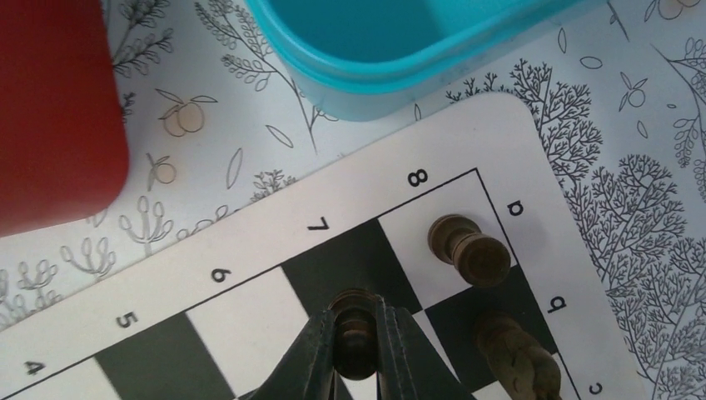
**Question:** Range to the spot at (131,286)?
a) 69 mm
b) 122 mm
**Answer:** b

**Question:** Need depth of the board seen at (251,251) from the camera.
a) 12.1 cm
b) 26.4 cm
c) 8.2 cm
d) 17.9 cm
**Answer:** a

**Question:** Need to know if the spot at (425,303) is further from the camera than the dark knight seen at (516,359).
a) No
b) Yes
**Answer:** b

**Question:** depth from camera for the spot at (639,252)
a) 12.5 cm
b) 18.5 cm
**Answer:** a

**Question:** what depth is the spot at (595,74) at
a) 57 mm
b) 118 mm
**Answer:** b

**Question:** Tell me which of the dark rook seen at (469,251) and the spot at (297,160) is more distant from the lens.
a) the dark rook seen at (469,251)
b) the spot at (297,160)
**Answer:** b

